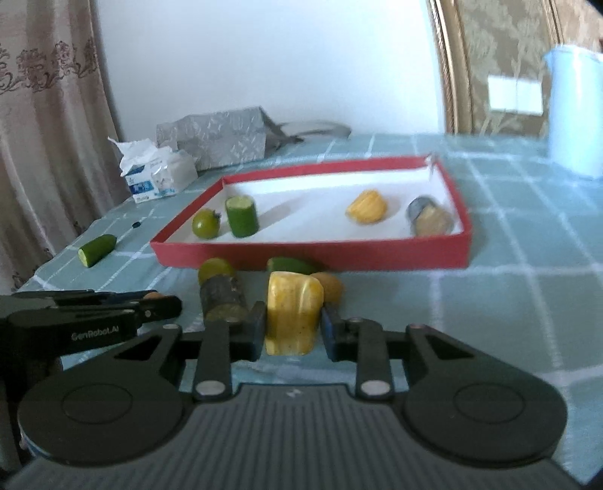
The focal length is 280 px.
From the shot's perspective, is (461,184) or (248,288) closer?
(248,288)

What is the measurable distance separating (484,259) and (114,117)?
1.384 m

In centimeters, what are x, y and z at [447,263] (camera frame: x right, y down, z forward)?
(12.4, 2.0, 20.1)

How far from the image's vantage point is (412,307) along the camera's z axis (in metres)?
0.184

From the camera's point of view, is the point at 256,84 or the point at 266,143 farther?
the point at 256,84

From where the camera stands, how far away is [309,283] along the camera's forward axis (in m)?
0.131

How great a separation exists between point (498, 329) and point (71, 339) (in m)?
0.260

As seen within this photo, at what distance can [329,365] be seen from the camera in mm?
160

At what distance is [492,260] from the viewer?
0.651 ft

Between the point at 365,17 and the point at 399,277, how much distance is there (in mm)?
752

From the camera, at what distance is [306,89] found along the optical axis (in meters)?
0.753

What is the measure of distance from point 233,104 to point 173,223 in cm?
67.4

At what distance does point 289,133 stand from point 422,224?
1.705 feet

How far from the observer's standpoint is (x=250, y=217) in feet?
1.007

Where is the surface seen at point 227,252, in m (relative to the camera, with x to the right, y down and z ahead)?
(-0.060, 0.012, 0.253)

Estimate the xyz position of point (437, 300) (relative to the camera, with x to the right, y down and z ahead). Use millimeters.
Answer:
(105, 44, 182)

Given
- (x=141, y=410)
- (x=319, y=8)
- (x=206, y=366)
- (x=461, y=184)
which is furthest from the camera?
(x=319, y=8)

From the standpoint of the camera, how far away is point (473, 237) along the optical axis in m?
0.230

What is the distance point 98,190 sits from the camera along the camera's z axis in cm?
95.3

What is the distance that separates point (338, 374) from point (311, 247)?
10.3cm

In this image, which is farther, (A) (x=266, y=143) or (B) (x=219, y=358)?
(A) (x=266, y=143)

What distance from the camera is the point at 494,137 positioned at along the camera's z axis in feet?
1.613

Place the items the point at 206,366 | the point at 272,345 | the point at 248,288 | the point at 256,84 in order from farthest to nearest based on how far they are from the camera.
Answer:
the point at 256,84 > the point at 248,288 > the point at 272,345 > the point at 206,366
